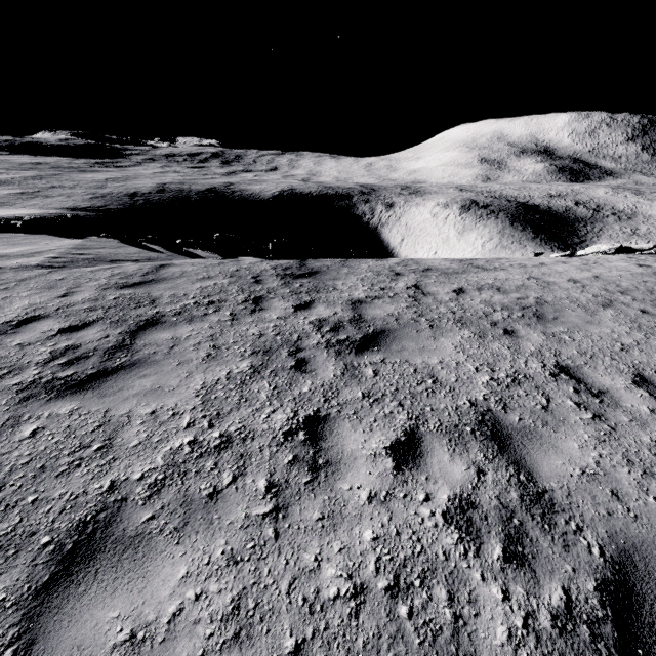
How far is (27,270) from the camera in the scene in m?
8.50

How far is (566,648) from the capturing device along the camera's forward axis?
211 cm

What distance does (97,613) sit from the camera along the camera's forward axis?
2172 mm

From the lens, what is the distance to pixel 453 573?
248cm

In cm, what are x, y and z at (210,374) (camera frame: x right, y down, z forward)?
(-166, 66, 465)

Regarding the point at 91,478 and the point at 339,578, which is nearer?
the point at 339,578

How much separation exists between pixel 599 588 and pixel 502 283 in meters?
7.95

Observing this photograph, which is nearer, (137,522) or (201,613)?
(201,613)

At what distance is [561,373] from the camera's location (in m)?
5.05

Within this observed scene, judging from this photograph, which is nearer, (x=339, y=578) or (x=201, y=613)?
(x=201, y=613)

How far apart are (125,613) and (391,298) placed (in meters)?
6.68

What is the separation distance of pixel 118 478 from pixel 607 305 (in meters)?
10.1

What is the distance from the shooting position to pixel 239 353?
5203 millimetres

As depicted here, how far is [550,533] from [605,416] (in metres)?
2.24

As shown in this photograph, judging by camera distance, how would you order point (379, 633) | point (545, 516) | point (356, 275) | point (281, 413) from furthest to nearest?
point (356, 275), point (281, 413), point (545, 516), point (379, 633)

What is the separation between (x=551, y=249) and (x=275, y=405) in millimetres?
76743

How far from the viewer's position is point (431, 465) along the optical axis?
338 cm

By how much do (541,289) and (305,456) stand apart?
835 centimetres

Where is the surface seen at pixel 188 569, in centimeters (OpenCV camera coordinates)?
(-104, 179, 243)

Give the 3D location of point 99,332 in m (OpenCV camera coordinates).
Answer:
(-3.91, 0.08, 5.62)

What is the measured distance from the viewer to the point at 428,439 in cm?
371

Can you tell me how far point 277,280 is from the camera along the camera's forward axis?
8.56m

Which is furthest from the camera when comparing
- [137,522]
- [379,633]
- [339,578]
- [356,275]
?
[356,275]
